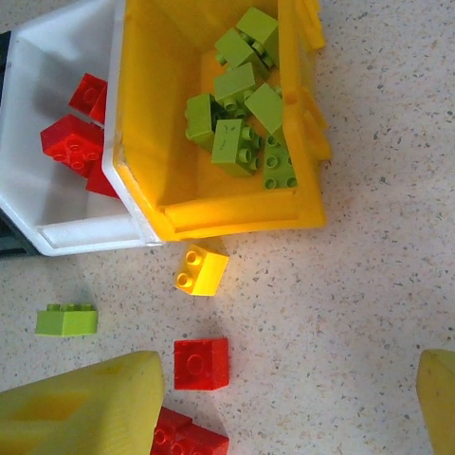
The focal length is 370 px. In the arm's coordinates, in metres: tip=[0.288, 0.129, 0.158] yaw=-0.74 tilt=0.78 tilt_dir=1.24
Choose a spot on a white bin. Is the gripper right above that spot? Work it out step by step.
White bin: pixel (75, 232)
Where the gripper would land: (376, 340)
Error right in the image ≈ -0.214 m
Error up in the image ≈ 0.079 m
Image right, in the arm's axes = (cos(yaw), sin(yaw)) = (cos(-0.74), sin(-0.74)) = (0.738, -0.674)
Image up, in the arm's axes = (-sin(yaw), cos(yaw)) = (0.674, 0.738)
Move = error right × image right + error up × image up = -0.214 × (0.738, -0.674) + 0.079 × (0.674, 0.738) = (-0.105, 0.203) m
Goal = tip + move = (0.288, 0.129) + (-0.105, 0.203) = (0.183, 0.332) m
Length of the move = √((-0.105)² + 0.203²) = 0.229 m
Lined up (within 0.02 m)? 0.229 ≥ 0.02, so no
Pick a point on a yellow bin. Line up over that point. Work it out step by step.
Yellow bin: pixel (245, 216)
Where the gripper would land: (376, 340)
Error right in the image ≈ -0.070 m
Error up in the image ≈ 0.077 m
Image right, in the arm's axes = (cos(yaw), sin(yaw)) = (cos(-0.74), sin(-0.74)) = (0.738, -0.674)
Image up, in the arm's axes = (-sin(yaw), cos(yaw)) = (0.674, 0.738)
Move = error right × image right + error up × image up = -0.070 × (0.738, -0.674) + 0.077 × (0.674, 0.738) = (0.000, 0.104) m
Goal = tip + move = (0.288, 0.129) + (0.000, 0.104) = (0.288, 0.233) m
Length of the move = √(0.000² + 0.104²) = 0.104 m
Lined up to begin with (within 0.02 m)? 0.104 ≥ 0.02, so no
